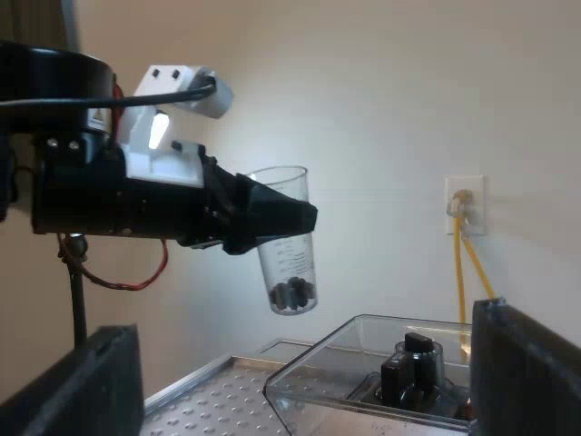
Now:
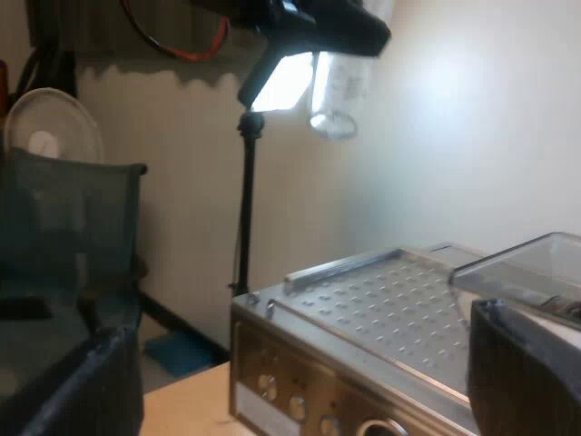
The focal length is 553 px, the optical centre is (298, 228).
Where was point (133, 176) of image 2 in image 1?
out of view
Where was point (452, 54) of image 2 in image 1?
[259, 156]
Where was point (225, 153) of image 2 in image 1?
[50, 282]
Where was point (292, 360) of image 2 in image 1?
out of view
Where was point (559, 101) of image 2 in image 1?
[357, 185]
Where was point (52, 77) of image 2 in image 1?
out of view
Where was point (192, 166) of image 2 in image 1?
[13, 302]
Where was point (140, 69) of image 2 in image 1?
out of view
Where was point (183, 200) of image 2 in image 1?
[9, 341]
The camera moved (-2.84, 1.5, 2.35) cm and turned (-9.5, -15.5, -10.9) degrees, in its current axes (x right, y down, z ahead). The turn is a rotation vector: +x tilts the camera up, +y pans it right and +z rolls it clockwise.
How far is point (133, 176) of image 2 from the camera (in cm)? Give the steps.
In image 1: out of view, so can't triangulate
Depth ≈ 146.1 cm
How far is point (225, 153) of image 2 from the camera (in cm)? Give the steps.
In image 1: (50, 282)
Lens distortion: small
With the camera's turn undone = (50, 282) rotated by (9.5, 15.5, 10.9) degrees = (216, 159)
Shift in x = 216 - 225 = -9 px, too small to triangulate
Depth ≈ 189.6 cm
